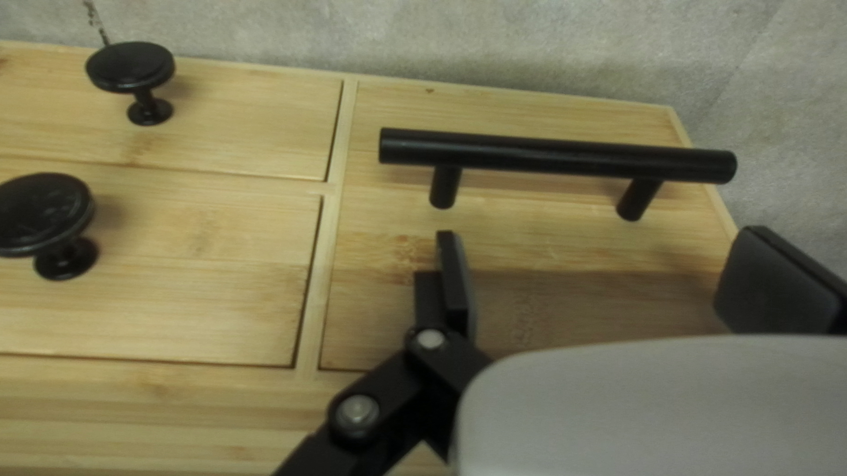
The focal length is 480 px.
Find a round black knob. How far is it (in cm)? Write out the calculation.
Pixel: (45, 198)
Edges: (48, 172), (48, 279)
Apparent size = 279 - 172 = 107 px
Physical size: about 3.2 cm
Depth = focal length * physical size / apparent size = 480 * 3.2 / 107 = 14.4 cm
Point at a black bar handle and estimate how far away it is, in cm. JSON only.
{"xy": [451, 151], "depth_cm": 15.9}
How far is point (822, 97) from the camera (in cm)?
24.4
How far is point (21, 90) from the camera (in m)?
0.191
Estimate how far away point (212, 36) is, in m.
0.228
